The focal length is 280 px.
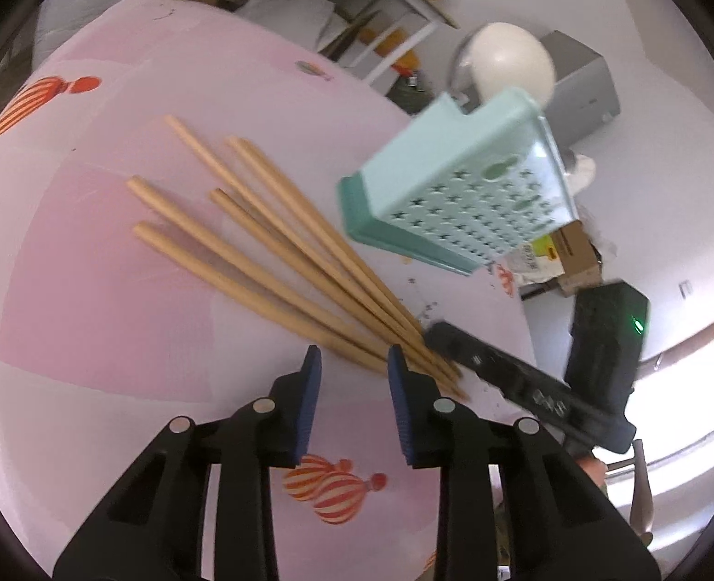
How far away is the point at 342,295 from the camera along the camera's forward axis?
162 millimetres

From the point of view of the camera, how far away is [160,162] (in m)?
0.107

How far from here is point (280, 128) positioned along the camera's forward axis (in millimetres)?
180

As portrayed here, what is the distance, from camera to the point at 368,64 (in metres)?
1.277

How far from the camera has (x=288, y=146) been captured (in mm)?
179

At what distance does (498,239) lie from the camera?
23.3 cm

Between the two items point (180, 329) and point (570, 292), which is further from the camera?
point (570, 292)

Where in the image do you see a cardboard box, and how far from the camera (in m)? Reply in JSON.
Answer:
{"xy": [575, 253], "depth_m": 1.246}

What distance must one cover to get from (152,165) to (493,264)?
16.83 inches

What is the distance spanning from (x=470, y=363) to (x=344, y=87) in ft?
1.114

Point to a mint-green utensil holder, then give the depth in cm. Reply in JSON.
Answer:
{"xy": [447, 194], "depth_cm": 16.1}

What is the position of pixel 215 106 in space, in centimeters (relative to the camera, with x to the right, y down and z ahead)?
(-9.6, -12.4, 14.3)

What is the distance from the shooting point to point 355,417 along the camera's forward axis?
13.6 centimetres

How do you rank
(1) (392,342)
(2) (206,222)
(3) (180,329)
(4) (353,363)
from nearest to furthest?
(3) (180,329) < (2) (206,222) < (4) (353,363) < (1) (392,342)

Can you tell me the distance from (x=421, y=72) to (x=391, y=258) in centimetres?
223.0

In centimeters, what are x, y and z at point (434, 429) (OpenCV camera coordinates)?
(2.3, 4.1, 7.4)

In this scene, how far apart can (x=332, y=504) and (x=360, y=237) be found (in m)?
0.161

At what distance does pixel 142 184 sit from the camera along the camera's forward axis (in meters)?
0.098

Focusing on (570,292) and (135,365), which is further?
(570,292)

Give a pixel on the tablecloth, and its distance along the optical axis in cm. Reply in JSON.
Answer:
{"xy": [333, 488], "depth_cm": 11.0}

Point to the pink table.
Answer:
(102,291)
